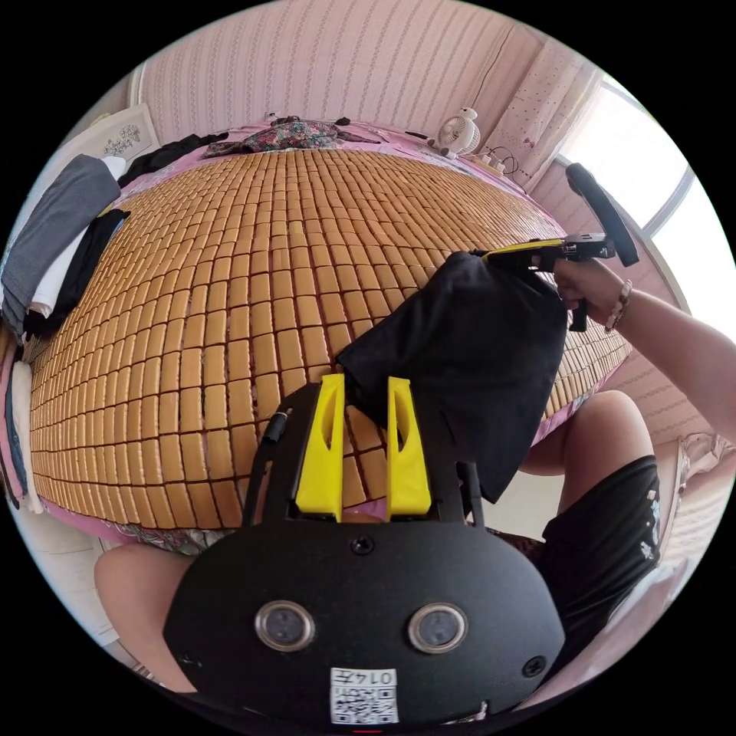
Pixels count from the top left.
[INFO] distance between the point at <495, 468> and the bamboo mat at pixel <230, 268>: 36 centimeters
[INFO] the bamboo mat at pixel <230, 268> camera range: 20 centimeters
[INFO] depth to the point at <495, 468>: 18 centimeters
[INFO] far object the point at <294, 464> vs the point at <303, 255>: the point at <303, 255>
